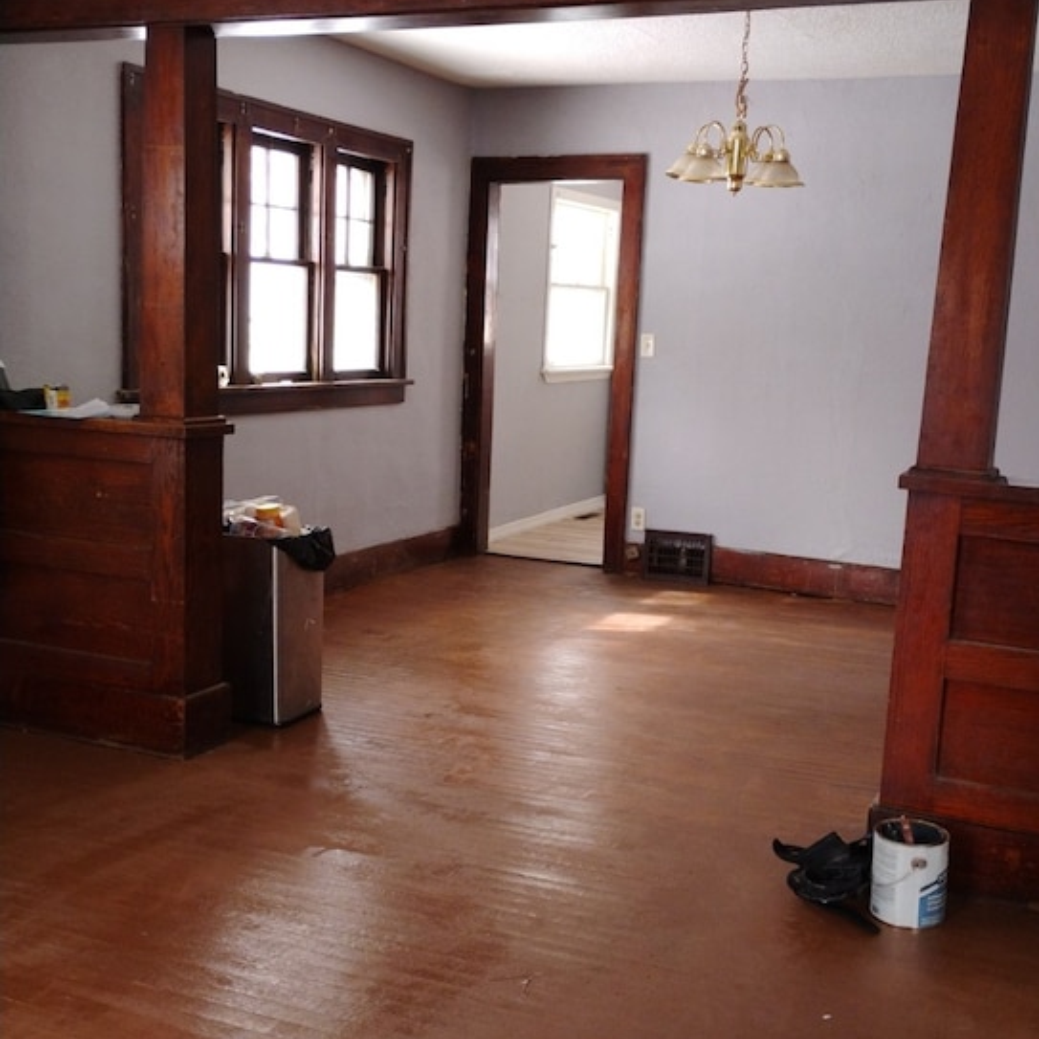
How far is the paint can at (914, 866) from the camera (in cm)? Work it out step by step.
Opposite edges: (909, 816), (909, 931)
True span ~ 28.4 cm
Apparent span = 931 - 816 = 115 px
Focal length ~ 1220 px
Depth = focal length * true span / apparent span = 1220 * 28.4 / 115 = 301.3 cm
